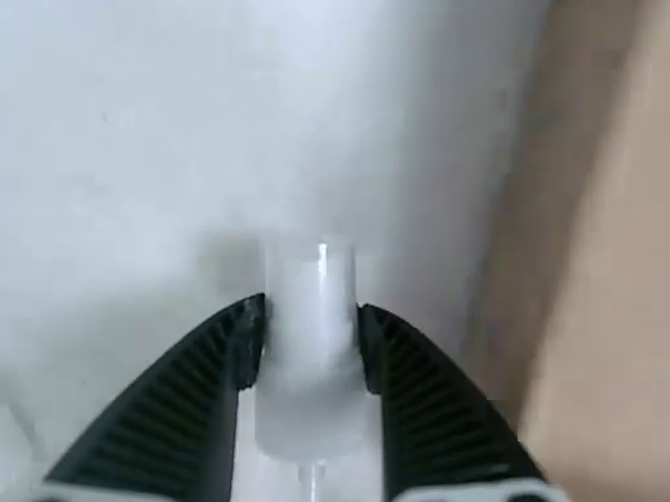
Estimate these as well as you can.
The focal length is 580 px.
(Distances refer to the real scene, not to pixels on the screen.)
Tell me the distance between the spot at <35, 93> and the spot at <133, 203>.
42 millimetres
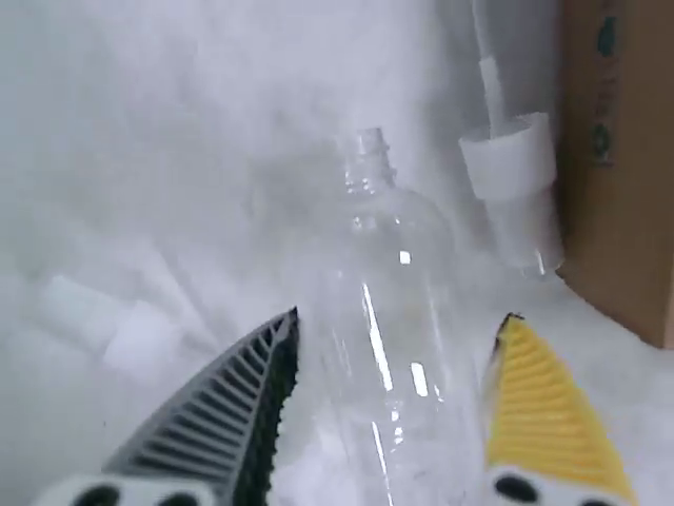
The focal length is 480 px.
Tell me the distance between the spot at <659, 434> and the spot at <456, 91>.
137 millimetres
